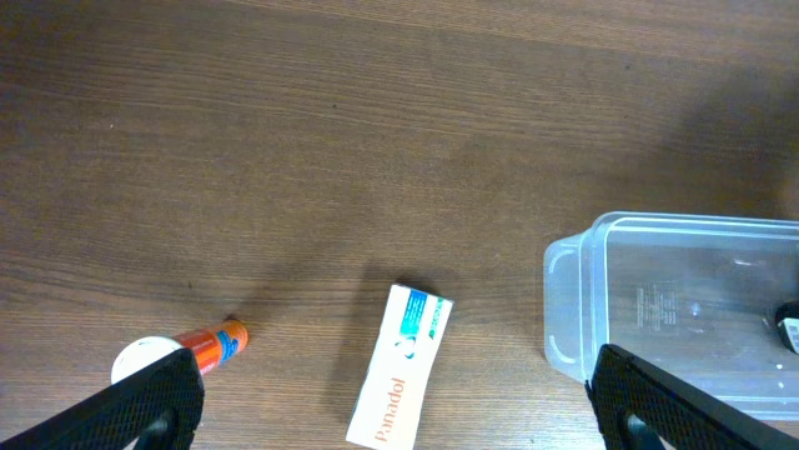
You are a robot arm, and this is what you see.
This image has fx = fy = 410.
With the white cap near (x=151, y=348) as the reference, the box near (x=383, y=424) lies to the right in the picture.
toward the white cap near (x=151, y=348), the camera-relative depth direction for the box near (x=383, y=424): closer
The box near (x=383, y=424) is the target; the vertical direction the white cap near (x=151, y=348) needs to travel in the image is down.
